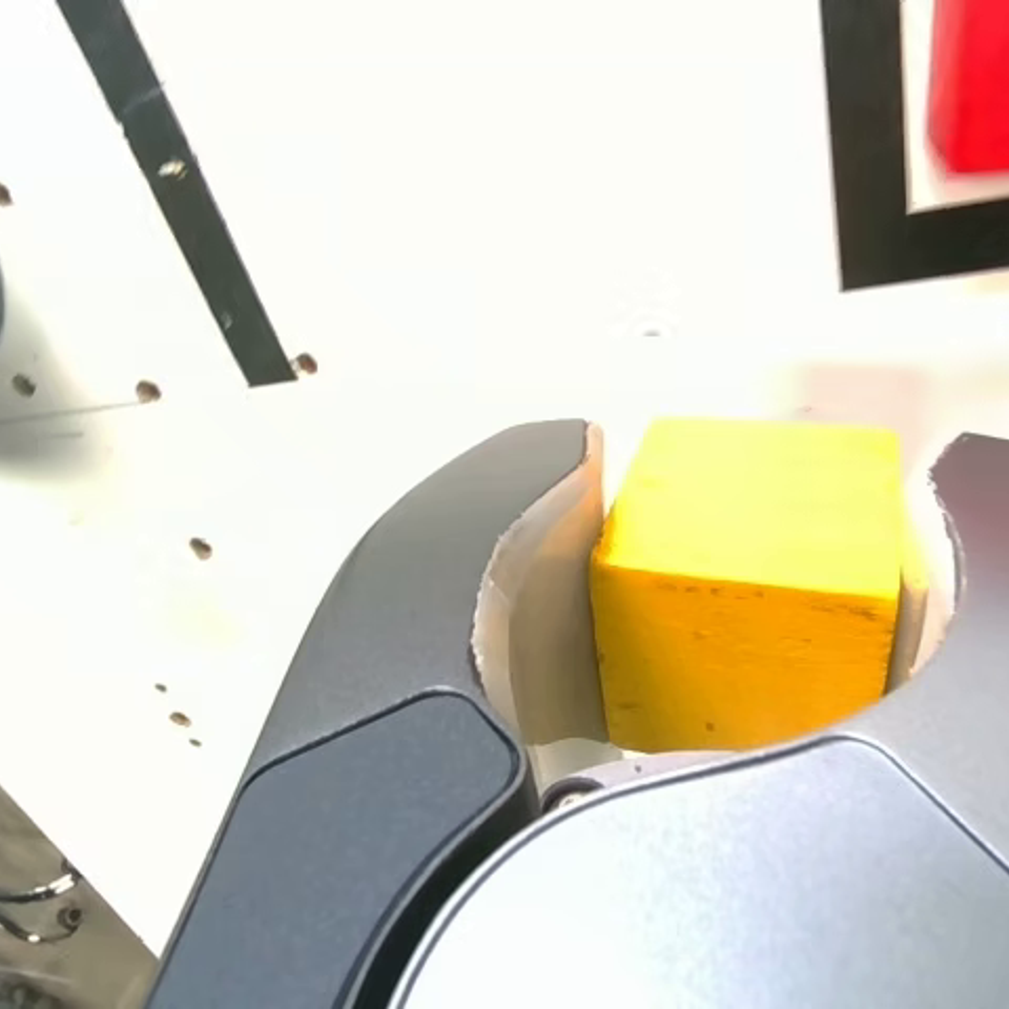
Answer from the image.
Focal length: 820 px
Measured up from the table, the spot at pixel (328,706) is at 17.4 cm.
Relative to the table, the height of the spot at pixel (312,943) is 19.4 cm.
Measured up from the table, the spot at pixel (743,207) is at 0.0 cm.
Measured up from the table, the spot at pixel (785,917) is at 18.9 cm.
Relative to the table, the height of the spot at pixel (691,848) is 18.5 cm.
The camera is 21.9 cm above the table.
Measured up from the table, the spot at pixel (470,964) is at 19.5 cm.
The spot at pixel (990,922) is 18.8 cm above the table.
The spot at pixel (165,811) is 0.0 cm above the table.
